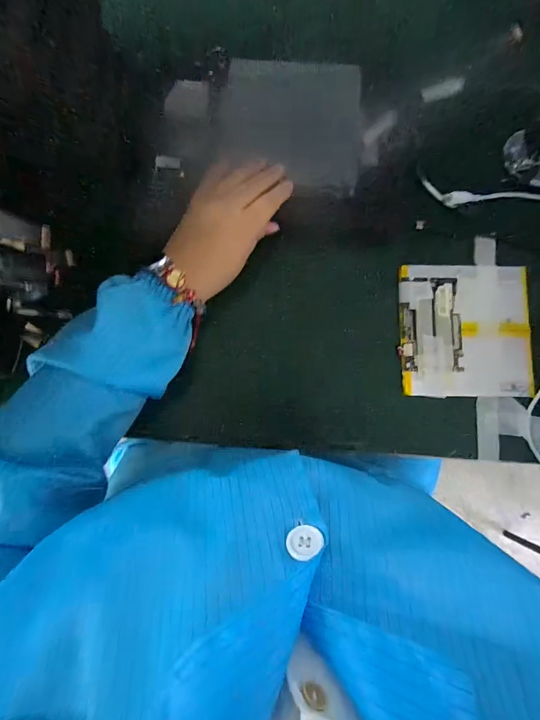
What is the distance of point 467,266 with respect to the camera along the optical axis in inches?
14.12

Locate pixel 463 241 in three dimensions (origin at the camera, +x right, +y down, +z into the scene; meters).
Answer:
(0.195, -0.120, 0.366)

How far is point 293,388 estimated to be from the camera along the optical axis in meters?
0.368

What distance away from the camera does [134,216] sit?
1.193ft

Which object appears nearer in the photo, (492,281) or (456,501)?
(492,281)

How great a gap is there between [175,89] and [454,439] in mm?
431

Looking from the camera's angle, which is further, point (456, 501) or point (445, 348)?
point (456, 501)

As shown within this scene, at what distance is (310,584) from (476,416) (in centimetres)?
25.5

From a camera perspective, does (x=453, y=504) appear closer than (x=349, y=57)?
No

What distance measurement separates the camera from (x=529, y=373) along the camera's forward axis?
346 millimetres

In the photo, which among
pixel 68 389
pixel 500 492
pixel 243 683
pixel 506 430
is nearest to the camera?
pixel 243 683

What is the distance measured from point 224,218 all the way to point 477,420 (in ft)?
0.973

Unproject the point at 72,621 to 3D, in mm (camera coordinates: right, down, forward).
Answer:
(-89, 118, 164)

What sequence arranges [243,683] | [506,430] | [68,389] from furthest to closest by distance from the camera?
[506,430] → [68,389] → [243,683]

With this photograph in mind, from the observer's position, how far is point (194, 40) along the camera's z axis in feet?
1.147

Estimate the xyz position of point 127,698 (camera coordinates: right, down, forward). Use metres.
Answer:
(-0.055, 0.131, 0.141)

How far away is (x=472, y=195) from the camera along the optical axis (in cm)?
35.9

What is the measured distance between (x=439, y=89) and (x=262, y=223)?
18.5cm

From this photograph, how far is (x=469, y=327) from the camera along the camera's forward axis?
0.353m

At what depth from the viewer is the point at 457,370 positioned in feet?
1.142

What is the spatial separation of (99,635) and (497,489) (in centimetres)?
120.8

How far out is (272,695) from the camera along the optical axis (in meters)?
0.139

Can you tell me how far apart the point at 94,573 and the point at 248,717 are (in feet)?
0.323
